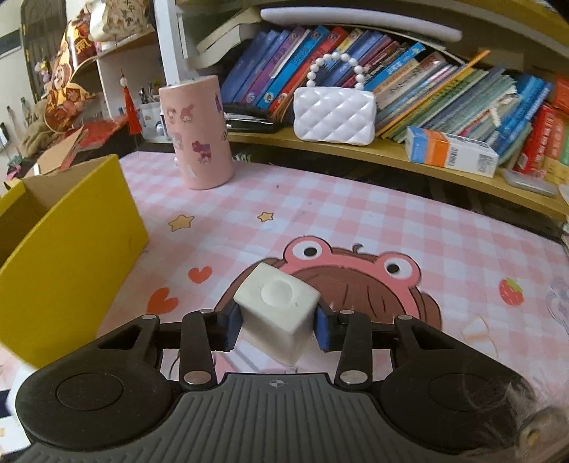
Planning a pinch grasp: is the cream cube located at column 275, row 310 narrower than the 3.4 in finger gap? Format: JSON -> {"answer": true}
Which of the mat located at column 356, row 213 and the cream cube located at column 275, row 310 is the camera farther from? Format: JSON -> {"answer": "mat"}
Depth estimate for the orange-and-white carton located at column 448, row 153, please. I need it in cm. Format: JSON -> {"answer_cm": 29.7}
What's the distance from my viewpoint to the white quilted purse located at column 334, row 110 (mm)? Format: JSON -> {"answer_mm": 344}
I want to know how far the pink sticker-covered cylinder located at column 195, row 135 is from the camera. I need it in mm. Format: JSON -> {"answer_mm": 328}
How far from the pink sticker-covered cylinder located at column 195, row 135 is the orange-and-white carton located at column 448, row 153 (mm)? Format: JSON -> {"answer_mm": 347}
